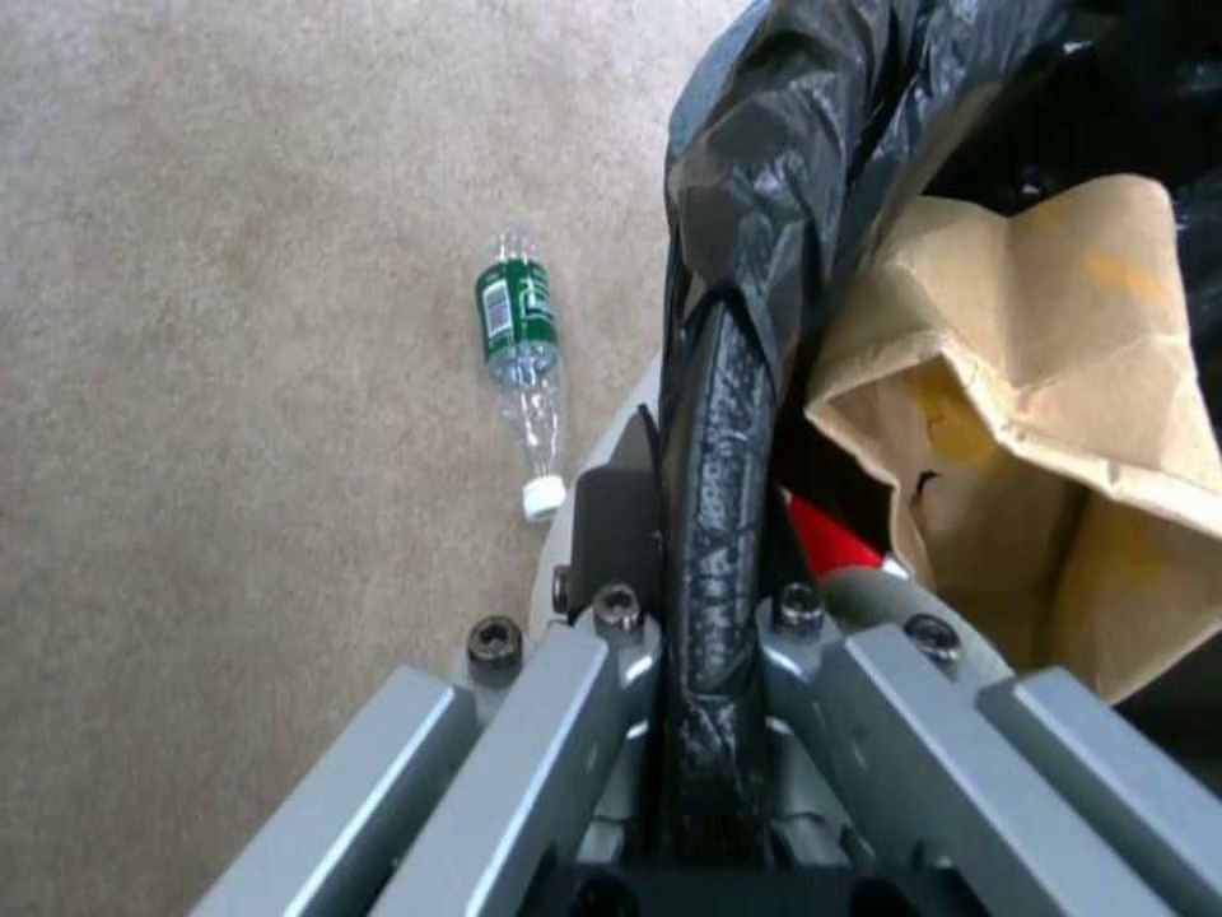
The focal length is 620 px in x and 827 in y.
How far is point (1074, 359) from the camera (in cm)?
12.4
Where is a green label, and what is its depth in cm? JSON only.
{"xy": [511, 291], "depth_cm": 47.9}
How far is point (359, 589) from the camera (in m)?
0.420
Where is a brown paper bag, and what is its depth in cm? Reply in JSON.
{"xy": [1003, 373], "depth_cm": 12.5}
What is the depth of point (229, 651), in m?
0.376
